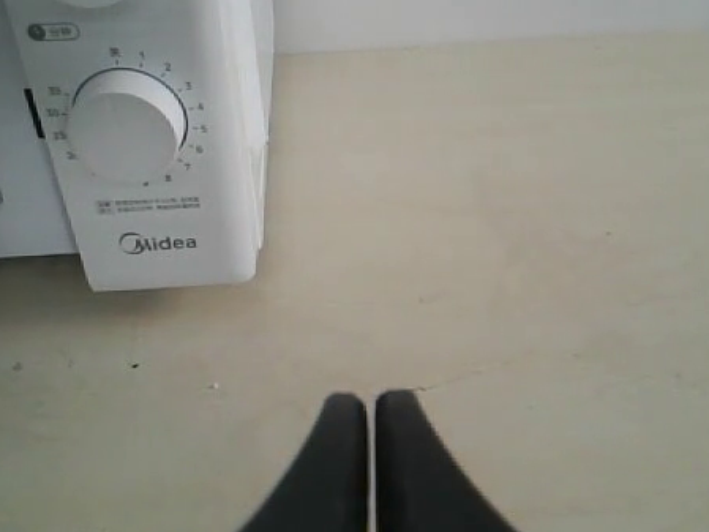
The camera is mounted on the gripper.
20 centimeters — is the surface at (501, 382) closer than that to the camera? Answer in JSON. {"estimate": false}
Guess how far the surface at (668, 505) is from the lens. In centimeters, please. Answer in JSON. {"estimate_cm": 30.6}
In the actual world, the surface at (81, 311) is how far from the surface at (387, 385), in centimeters? Answer in JSON. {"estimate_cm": 16.8}
Compute the depth of the surface at (51, 49) in camera coordinates. In centimeters, please. Answer in JSON. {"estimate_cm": 31.0}
Are the camera and the surface at (659, 316) separated by more than 60 centimeters? Answer in JSON. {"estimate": false}
Report the depth value at the surface at (387, 385). In centimeters, please. Answer in JSON. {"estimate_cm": 36.1}
Give me the direct distance from the surface at (294, 344) to the surface at (501, 382). In centimeters, please. Answer in JSON. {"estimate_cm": 10.2}
what depth is the surface at (81, 311) at
In centimeters, please. Answer in JSON. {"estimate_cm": 41.1}
